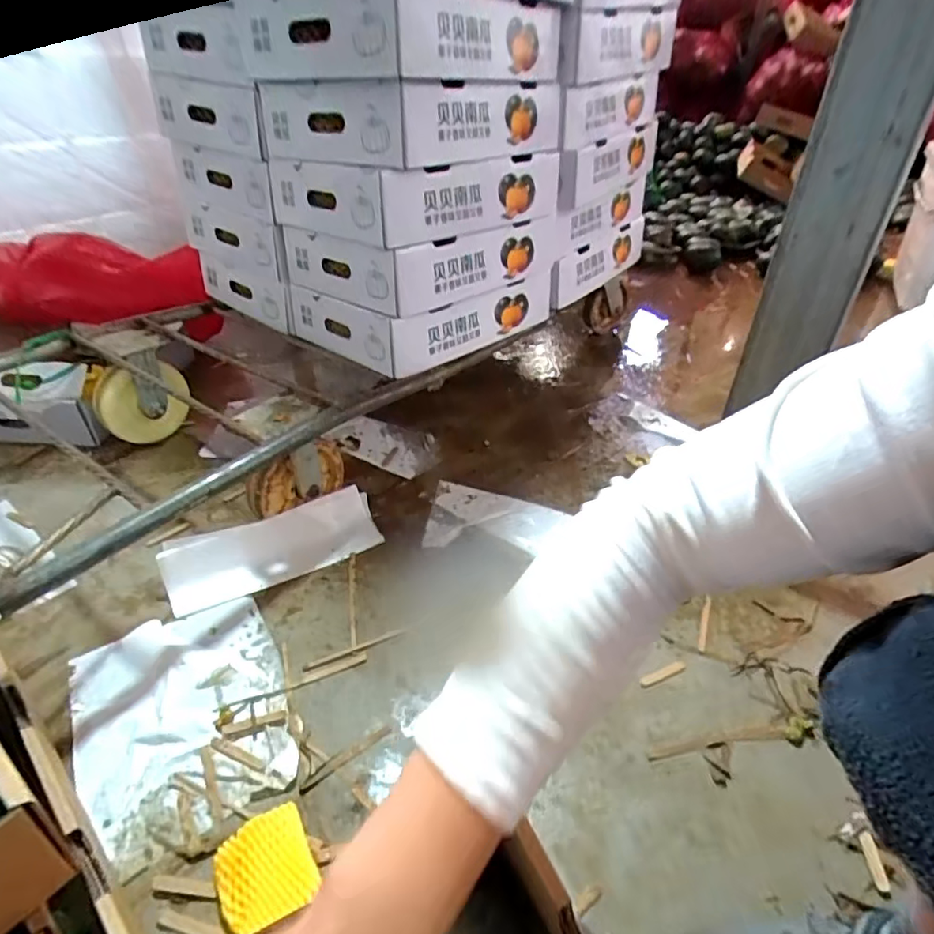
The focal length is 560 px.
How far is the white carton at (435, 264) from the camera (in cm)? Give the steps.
Opposite edges: (286, 270), (554, 259)
Actual span ≈ 42.2 cm
Span in the image = √((554 - 286)² + (270 - 259)²) = 268 px
Distance from the camera = focal length · actual span / span in the image = 560 · 42.2 / 268 = 88.2 cm
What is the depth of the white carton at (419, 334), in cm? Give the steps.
Opposite edges: (293, 332), (548, 319)
Actual span ≈ 42.1 cm
Span in the image = √((548 - 293)² + (332 - 319)²) = 255 px
Distance from the camera = focal length · actual span / span in the image = 560 · 42.1 / 255 = 92.5 cm
